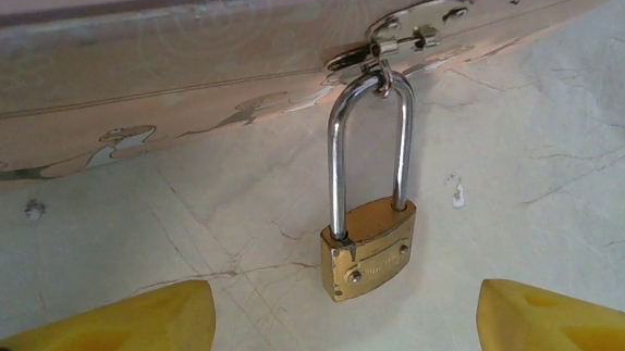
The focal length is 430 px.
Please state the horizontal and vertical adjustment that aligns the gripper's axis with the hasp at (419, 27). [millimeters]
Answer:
right: 14 mm, then up: 56 mm
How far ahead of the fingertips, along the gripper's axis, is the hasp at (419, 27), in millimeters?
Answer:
about 16 mm
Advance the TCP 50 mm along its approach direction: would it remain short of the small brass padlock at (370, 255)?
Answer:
no
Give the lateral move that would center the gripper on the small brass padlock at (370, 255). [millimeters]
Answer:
right: 8 mm
